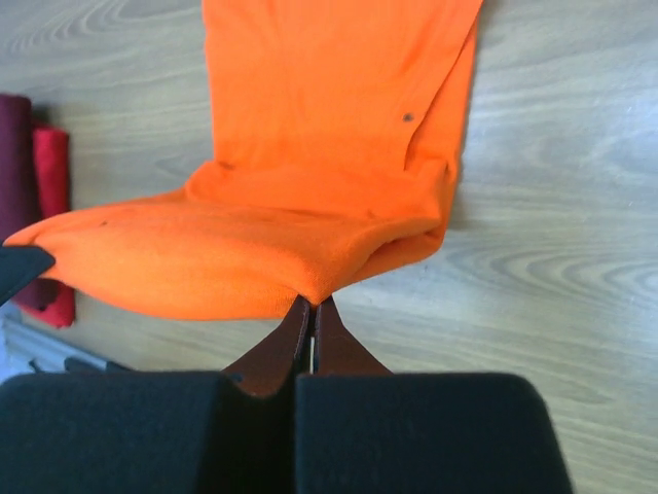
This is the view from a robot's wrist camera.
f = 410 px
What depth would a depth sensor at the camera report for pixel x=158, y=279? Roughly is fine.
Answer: 174 mm
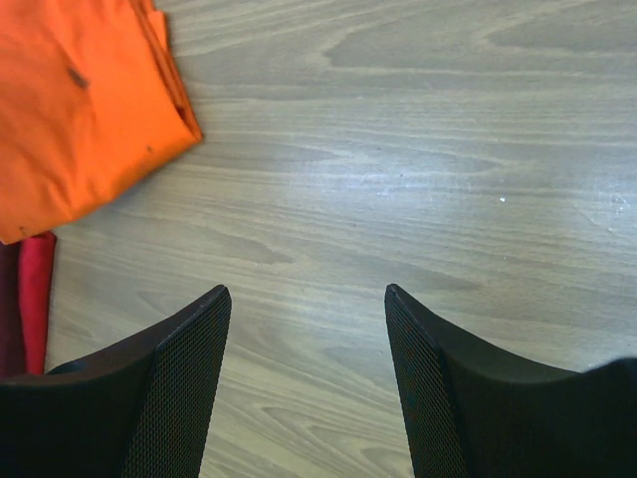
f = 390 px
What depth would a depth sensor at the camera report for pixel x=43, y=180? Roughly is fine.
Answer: 367 mm
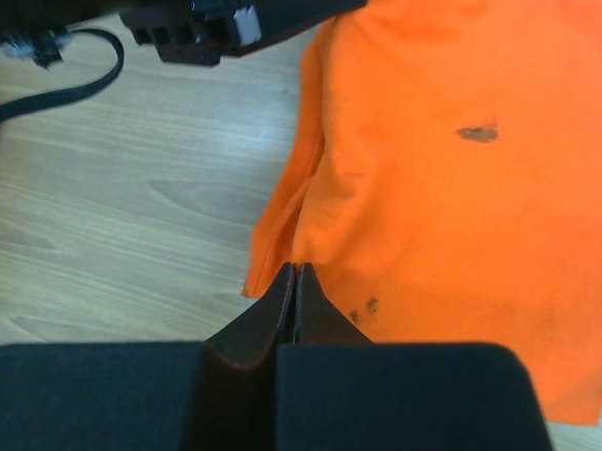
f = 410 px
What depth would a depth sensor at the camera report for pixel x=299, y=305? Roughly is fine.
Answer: 102 mm
